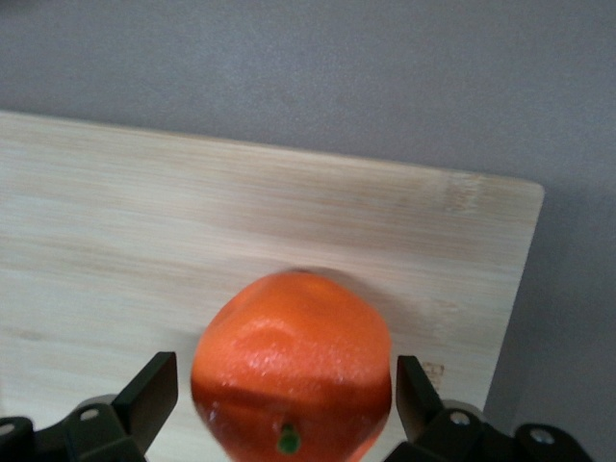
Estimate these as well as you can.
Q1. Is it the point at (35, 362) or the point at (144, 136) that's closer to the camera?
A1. the point at (144, 136)

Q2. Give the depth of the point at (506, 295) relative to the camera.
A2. 15.7 cm

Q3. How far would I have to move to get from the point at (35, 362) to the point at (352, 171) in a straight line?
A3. 18.8 cm

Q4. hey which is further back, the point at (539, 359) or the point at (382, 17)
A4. the point at (539, 359)

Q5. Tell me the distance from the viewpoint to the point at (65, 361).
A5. 18.9 cm

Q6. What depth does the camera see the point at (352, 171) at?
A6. 15.2 cm

